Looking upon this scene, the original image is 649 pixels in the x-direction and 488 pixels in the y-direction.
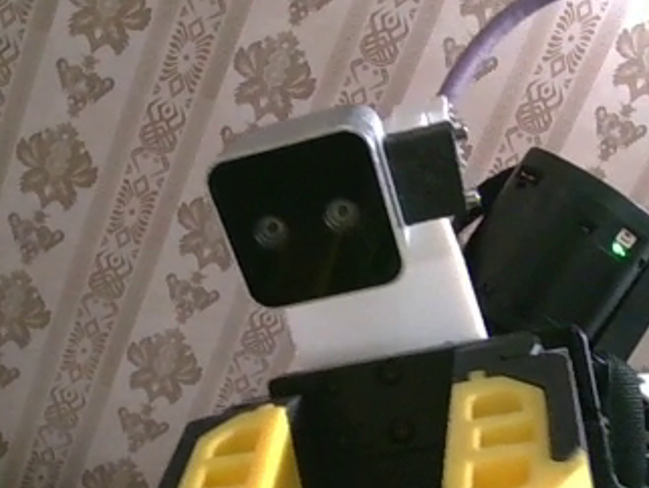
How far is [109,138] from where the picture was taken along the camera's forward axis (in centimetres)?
65.7

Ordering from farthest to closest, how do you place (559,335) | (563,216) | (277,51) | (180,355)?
(180,355) > (277,51) > (563,216) > (559,335)

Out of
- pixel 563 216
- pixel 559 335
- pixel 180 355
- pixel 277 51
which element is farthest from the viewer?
pixel 180 355

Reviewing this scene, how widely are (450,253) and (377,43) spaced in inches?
18.96

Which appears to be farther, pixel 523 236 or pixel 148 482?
pixel 148 482

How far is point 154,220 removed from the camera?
67.2cm

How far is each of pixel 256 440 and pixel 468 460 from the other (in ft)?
0.173

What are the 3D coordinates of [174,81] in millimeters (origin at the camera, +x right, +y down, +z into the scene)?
(-121, -130, 649)

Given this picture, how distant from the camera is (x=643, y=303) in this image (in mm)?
277

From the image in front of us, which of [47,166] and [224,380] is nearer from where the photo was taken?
[47,166]

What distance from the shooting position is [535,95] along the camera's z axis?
65.6 centimetres

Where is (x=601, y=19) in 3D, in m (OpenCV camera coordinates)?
(0.225, -0.181, 0.644)

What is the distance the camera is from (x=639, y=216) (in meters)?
0.255

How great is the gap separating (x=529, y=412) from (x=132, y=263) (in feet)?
1.853

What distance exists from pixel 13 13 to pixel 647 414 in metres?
0.555

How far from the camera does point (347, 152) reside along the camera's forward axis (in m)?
0.183

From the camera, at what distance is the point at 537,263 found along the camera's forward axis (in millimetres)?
258

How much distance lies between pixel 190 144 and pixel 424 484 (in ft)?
1.655

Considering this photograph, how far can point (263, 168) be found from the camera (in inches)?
7.37

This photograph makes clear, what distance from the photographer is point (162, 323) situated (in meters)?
0.692

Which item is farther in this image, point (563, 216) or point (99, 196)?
point (99, 196)

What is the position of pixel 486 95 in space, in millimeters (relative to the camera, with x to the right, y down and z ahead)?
(134, -121, 655)

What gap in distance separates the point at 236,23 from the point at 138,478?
1.368 ft
